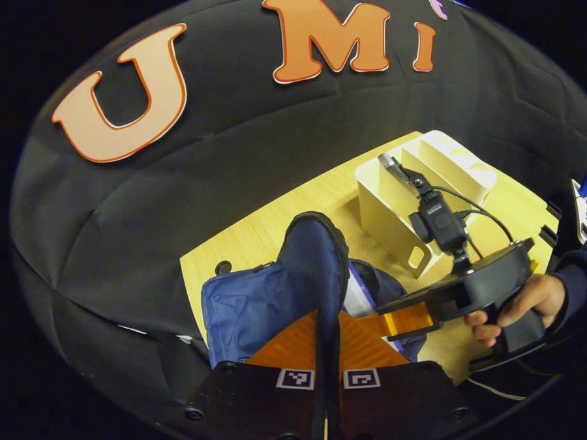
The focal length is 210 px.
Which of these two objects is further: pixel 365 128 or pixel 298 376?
pixel 365 128

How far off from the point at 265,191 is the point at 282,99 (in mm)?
319

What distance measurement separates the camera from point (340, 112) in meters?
0.514

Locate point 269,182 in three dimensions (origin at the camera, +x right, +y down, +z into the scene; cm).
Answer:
(-7.3, -12.7, 61.7)

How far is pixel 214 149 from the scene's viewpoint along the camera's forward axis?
440 millimetres

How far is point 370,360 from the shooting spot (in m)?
0.070

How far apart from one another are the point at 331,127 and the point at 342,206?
27.5cm

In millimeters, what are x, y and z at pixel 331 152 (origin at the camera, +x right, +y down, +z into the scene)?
(117, -250, 638)

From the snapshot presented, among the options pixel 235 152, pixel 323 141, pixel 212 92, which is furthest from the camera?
pixel 323 141

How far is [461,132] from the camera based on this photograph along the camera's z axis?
0.710 meters

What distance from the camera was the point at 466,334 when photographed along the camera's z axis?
0.290 m

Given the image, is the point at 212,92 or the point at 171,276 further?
the point at 171,276

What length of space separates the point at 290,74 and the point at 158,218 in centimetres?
52.5

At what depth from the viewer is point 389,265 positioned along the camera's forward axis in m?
0.458

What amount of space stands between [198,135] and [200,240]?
39.5 centimetres

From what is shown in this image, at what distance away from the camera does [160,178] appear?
0.416 meters

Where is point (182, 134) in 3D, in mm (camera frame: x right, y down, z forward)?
(-245, -209, 369)

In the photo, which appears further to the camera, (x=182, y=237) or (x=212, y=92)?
(x=182, y=237)

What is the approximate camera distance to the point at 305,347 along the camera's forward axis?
0.290 ft

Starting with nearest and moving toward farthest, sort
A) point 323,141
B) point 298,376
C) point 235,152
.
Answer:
point 298,376, point 235,152, point 323,141

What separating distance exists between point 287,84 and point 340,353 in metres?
0.521

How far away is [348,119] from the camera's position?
0.549 metres

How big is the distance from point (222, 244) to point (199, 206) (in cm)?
17.3
